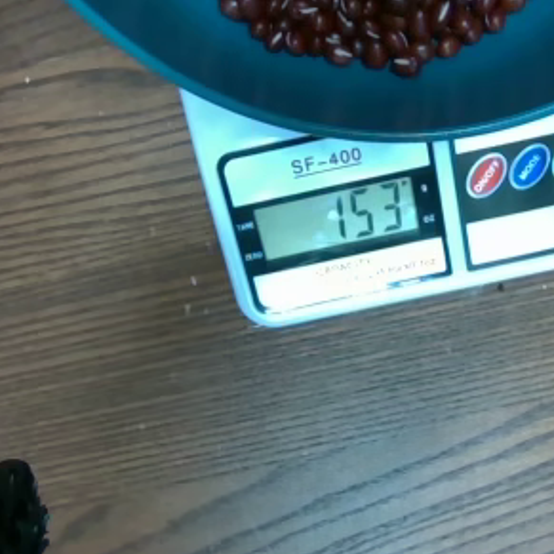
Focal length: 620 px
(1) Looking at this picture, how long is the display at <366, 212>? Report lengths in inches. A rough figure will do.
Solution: Measured end to end, the display at <366, 212> is approximately 2in.
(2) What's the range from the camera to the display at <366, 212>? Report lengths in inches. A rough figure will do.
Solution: From the look of it, the display at <366, 212> is 8in from the camera.
